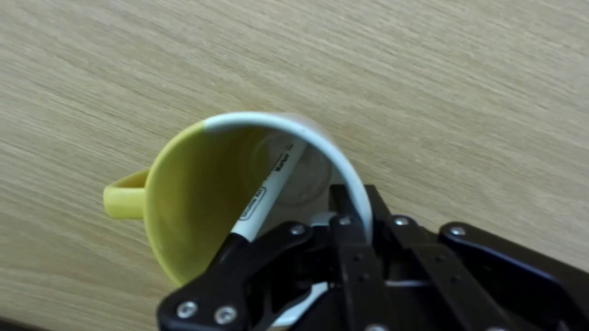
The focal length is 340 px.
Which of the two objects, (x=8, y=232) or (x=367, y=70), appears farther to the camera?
(x=8, y=232)

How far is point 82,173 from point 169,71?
106 mm

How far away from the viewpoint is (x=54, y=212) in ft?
0.875

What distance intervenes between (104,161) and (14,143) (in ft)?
0.224

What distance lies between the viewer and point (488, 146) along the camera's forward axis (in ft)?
0.759

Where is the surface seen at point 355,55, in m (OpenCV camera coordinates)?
(0.038, -0.073, 0.219)

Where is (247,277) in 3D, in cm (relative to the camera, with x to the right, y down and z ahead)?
(-1.4, 3.1, 9.5)

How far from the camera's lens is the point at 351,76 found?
0.223 meters

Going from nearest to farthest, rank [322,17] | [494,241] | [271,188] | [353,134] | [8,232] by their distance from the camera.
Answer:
1. [494,241]
2. [271,188]
3. [322,17]
4. [353,134]
5. [8,232]

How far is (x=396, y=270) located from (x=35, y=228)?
0.948 ft

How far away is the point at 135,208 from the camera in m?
0.153

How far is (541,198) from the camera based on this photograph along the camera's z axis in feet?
0.785

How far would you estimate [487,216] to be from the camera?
0.805 ft

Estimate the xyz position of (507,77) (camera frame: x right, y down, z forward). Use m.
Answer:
(0.136, -0.058, 0.218)

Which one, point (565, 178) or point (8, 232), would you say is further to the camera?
point (8, 232)

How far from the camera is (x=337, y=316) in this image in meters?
0.084

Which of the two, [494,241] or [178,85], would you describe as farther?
[178,85]

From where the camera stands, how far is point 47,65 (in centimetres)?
23.3

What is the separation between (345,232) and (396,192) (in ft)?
0.445

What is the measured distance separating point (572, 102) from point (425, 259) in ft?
0.657

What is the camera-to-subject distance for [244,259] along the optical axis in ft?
0.339

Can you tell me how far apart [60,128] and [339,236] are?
0.765ft

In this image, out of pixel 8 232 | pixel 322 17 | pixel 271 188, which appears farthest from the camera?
pixel 8 232
